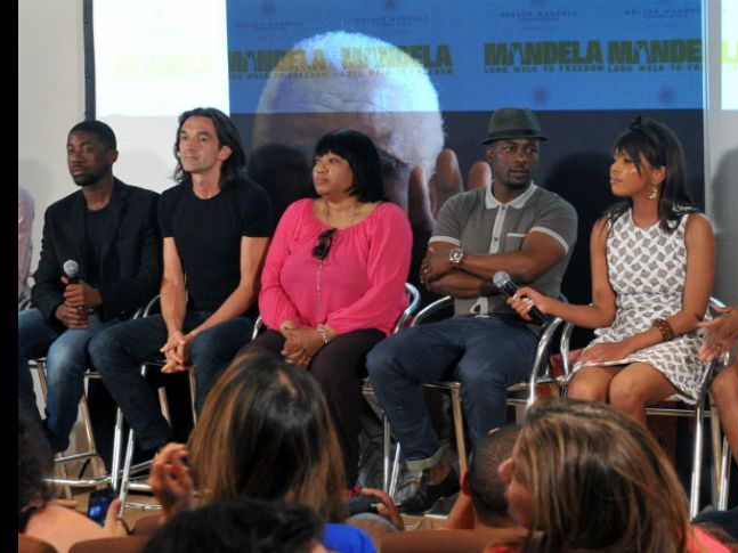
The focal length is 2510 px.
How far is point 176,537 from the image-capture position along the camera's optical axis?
126 inches

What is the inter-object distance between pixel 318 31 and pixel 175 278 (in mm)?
1305

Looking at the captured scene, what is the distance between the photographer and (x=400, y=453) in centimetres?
1008

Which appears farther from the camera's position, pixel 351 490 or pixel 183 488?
pixel 351 490

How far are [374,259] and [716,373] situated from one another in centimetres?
168

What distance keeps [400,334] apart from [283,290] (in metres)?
0.87

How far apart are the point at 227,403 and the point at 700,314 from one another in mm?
4349

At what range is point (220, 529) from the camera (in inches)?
125

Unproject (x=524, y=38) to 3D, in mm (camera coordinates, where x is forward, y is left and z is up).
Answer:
(10761, -665, 1021)

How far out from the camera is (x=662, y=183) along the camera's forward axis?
9.48 m

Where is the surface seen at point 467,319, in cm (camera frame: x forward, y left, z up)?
(1001, -39, -17)

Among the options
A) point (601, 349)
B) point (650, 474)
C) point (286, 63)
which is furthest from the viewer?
point (286, 63)

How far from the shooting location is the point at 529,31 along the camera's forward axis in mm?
10745

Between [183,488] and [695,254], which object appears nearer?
[183,488]

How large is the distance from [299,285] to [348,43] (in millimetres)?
1411

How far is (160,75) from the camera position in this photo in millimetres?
11640

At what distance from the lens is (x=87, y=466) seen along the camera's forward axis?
12.2 metres

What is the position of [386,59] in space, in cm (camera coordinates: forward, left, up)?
(1113, -8, 96)

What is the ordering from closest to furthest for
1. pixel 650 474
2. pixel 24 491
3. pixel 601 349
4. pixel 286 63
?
pixel 650 474
pixel 24 491
pixel 601 349
pixel 286 63

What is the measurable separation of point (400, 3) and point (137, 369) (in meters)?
2.00

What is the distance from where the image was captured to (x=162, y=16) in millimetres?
11609

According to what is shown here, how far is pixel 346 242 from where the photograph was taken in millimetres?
10329

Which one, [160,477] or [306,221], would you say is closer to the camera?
[160,477]
